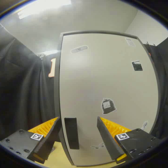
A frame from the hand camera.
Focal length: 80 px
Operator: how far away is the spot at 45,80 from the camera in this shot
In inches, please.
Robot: 15.1 in.
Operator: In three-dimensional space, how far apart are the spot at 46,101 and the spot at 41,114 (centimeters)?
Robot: 8.6 cm.
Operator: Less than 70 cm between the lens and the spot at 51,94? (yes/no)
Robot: Yes.
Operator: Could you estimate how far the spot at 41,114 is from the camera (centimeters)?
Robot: 32.2 cm.
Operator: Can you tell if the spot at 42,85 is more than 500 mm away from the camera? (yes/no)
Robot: No.
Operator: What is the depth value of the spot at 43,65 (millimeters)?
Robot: 423 mm.
